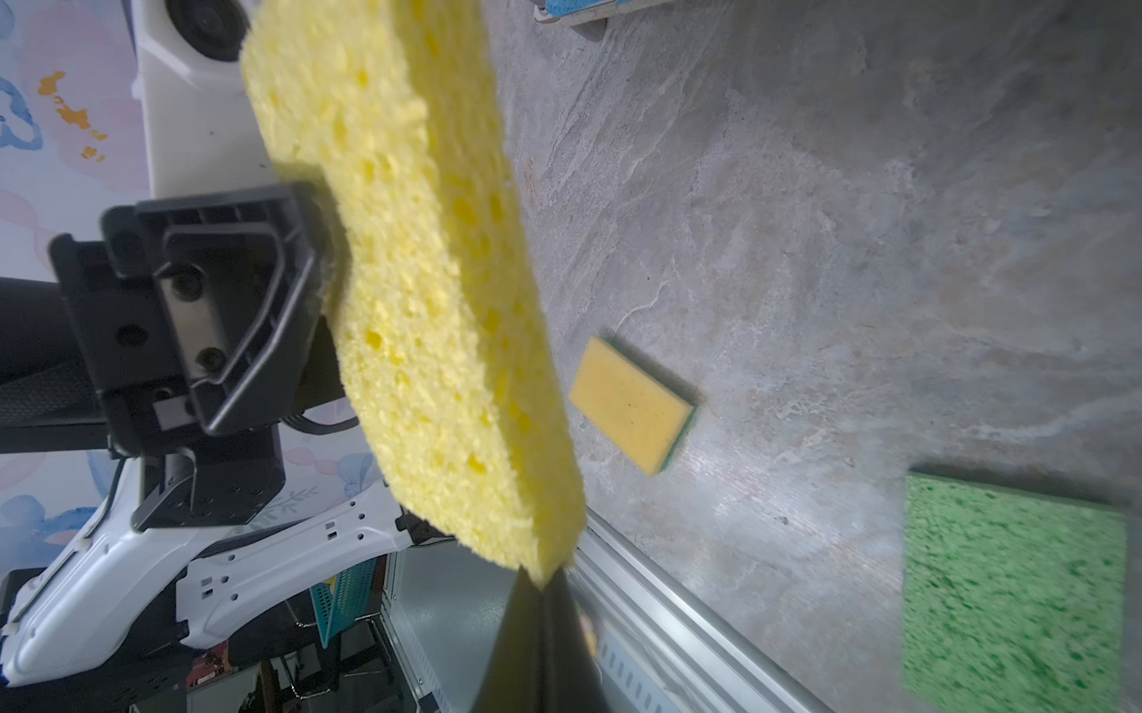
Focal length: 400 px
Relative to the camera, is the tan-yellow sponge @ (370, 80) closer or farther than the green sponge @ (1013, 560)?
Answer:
Closer
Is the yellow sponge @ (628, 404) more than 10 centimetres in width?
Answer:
No
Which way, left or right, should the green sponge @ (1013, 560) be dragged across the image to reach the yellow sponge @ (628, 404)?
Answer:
Left
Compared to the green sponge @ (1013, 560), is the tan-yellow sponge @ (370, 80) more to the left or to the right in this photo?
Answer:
Left
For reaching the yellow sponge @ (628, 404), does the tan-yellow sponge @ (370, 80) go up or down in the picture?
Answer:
Down
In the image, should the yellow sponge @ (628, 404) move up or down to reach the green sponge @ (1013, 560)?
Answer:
Down
